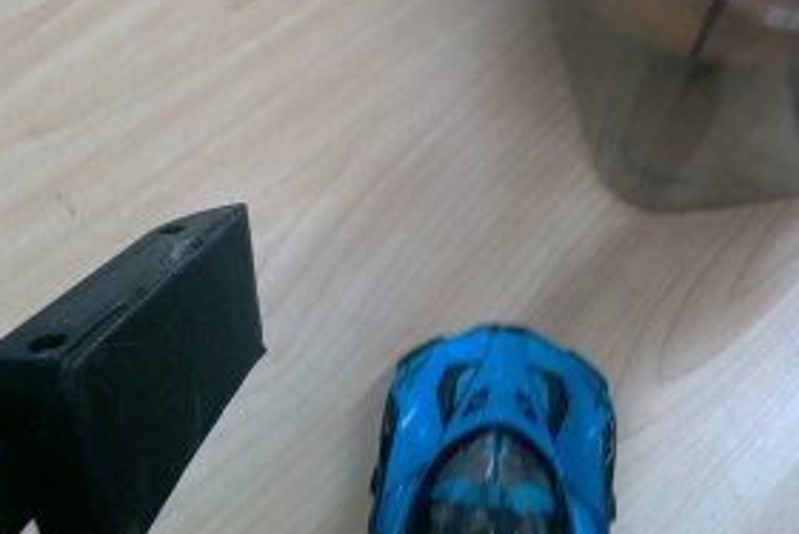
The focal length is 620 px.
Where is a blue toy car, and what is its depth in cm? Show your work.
Location: (492, 475)
Endpoints: (380, 439), (614, 439)
Size in the image = 614 - 380 = 234 px
Physical size: about 6.6 cm
Distance from the camera = focal length * physical size / size in the image = 620 * 6.6 / 234 = 17.5 cm
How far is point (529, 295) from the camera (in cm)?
21.2
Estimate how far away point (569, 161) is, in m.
0.23
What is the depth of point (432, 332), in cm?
20.7
